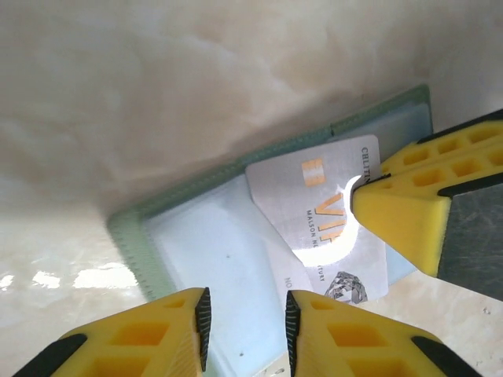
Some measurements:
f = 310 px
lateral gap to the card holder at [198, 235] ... 22 mm to the left
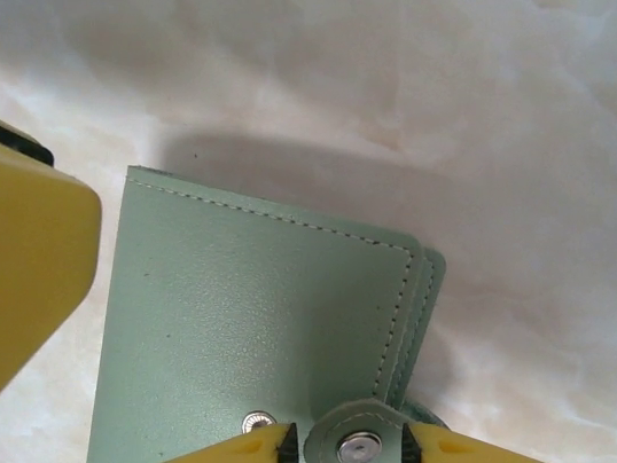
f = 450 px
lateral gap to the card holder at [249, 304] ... 22 mm to the left
